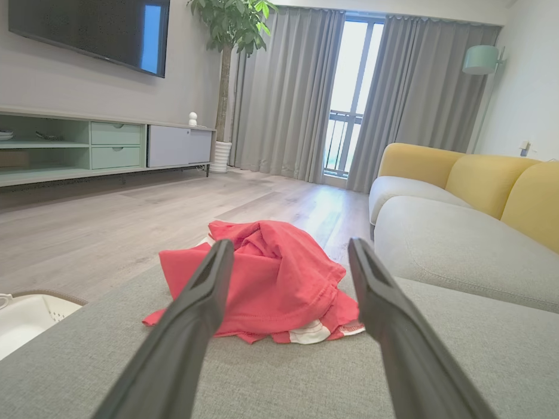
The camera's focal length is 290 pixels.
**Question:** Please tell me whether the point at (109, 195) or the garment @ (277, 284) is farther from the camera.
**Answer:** point at (109, 195)

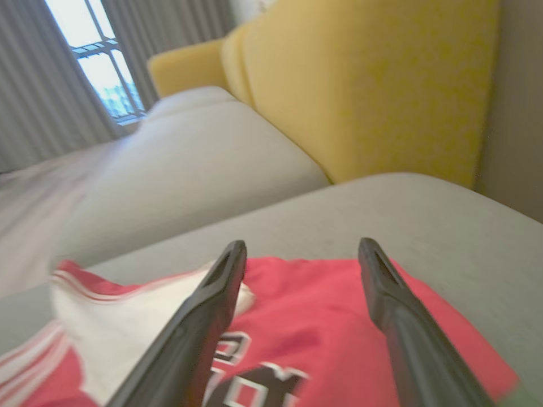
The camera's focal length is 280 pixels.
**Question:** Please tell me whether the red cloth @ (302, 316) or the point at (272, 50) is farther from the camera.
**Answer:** point at (272, 50)

